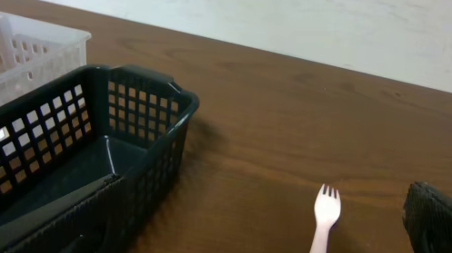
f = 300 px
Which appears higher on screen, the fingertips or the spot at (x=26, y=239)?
The fingertips.
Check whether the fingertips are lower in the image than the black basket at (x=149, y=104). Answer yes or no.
Yes.
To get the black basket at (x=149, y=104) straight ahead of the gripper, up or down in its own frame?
Down.
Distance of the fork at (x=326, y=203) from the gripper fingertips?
229 millimeters.
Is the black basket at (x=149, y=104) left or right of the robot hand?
Left.
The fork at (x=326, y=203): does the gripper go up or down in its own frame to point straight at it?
Down.
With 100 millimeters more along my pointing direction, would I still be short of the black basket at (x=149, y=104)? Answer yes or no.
Yes.
